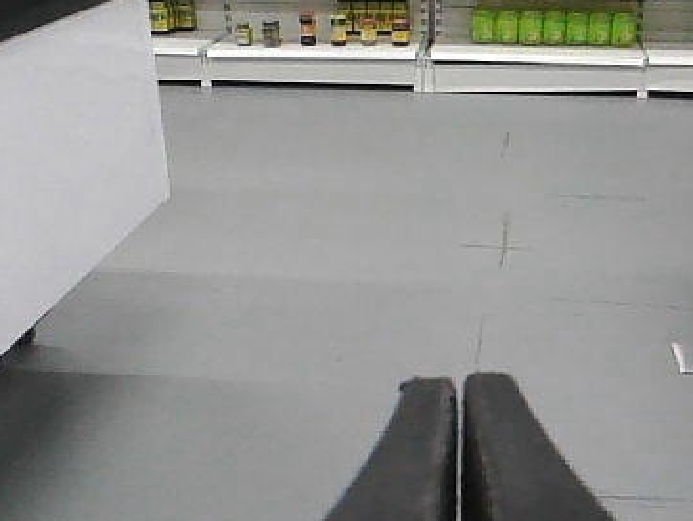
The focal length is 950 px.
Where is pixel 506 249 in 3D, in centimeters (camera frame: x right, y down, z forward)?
(42.1, -2.7, 249.5)

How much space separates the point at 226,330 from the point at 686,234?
1.279 m

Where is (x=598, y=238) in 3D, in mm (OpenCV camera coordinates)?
(686, -59, 2548)

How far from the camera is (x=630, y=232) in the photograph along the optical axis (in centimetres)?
256.6

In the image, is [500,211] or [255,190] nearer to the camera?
[500,211]

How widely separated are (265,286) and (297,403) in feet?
1.753

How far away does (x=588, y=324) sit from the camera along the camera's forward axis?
6.934 feet

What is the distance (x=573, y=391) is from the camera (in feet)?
6.139

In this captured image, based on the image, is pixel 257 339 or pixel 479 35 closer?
pixel 257 339

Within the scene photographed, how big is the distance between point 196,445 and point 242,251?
85.8cm

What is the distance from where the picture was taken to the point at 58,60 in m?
1.521

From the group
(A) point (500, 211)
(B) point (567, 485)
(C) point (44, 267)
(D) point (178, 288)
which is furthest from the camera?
(A) point (500, 211)

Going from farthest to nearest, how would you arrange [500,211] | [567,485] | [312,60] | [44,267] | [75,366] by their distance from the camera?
[312,60] > [500,211] > [75,366] > [44,267] > [567,485]

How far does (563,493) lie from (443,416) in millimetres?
19

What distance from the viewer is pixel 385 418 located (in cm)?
182.4

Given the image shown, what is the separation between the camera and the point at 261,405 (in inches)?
74.20

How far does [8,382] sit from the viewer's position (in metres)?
2.010

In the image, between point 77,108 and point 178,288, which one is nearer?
point 77,108

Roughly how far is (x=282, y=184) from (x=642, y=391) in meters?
1.480

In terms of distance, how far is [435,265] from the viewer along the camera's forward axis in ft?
7.961

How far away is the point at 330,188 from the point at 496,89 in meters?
1.280

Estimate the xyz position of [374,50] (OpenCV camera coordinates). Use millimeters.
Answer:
(113, -895, 4015)

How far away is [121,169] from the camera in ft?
5.856
